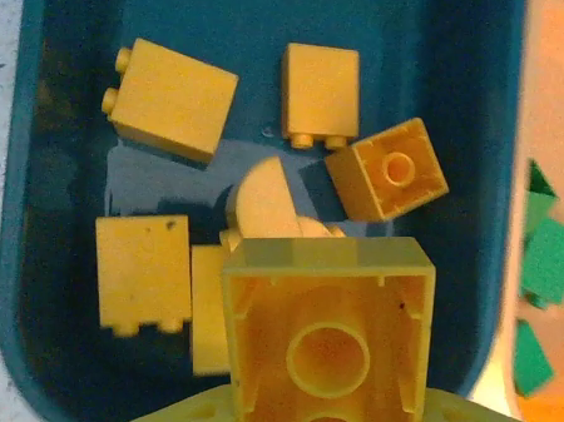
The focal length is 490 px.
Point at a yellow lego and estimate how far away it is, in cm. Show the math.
Position in the image: (171, 104)
Opposite edges: (121, 84), (224, 119)
Span in pixels = √((224 - 121)² + (119 - 84)²) = 109 px
Actual span ≈ 3.8 cm
Depth = focal length × actual span / span in pixels = 490 × 3.8 / 109 = 17.1 cm
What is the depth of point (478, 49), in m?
0.20
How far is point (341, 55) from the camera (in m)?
0.21
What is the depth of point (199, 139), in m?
0.18
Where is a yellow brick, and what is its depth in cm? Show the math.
Position in the image: (143, 252)
Opposite edges: (142, 216), (145, 323)
Span in pixels = √((145 - 142)² + (323 - 216)²) = 107 px
Actual span ≈ 3.8 cm
Depth = focal length × actual span / span in pixels = 490 × 3.8 / 107 = 17.4 cm
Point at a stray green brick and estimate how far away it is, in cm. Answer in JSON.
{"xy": [553, 249], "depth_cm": 24.5}
